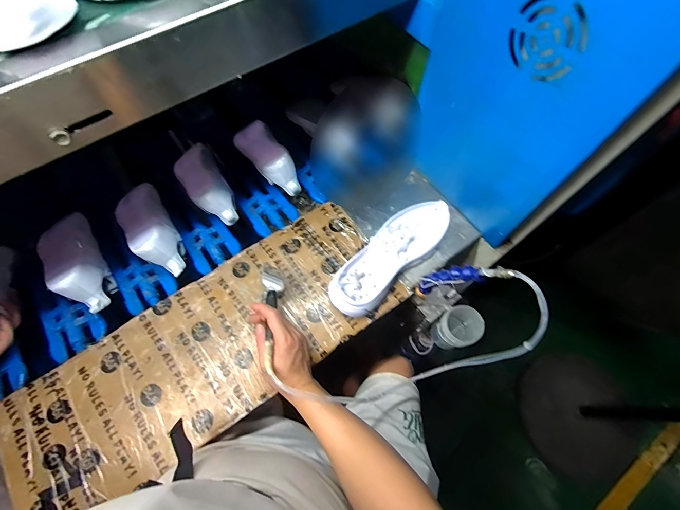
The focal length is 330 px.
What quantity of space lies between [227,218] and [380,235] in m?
0.307

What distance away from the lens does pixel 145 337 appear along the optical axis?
57.2 centimetres

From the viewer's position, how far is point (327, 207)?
69.3cm

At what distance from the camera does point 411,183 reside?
2.386ft

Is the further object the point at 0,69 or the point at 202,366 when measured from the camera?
the point at 202,366

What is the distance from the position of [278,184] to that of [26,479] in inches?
24.51

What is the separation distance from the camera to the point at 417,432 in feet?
2.074

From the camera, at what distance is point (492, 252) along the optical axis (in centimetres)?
68.0

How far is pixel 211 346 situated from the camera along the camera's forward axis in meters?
0.569

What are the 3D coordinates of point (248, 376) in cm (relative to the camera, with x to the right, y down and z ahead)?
(-15.2, 20.1, 55.4)

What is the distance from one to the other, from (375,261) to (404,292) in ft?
0.254

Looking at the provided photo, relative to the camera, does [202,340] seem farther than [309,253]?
No

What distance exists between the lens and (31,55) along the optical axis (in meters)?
0.297

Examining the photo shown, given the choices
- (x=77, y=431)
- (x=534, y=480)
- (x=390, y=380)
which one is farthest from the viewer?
(x=534, y=480)

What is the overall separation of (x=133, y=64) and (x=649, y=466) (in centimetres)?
181.3

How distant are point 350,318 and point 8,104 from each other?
0.498 metres

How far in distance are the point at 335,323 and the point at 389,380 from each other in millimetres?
229

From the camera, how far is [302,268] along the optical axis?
0.633 m

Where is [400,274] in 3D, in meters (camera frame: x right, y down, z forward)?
(0.114, 0.037, 0.629)

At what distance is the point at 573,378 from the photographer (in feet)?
4.345

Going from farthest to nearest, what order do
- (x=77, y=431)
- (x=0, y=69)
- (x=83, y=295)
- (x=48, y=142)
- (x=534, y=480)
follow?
1. (x=534, y=480)
2. (x=83, y=295)
3. (x=77, y=431)
4. (x=48, y=142)
5. (x=0, y=69)

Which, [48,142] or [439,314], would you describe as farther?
[439,314]

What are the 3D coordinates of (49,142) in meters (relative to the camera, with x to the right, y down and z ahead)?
(-0.293, -0.114, 0.337)
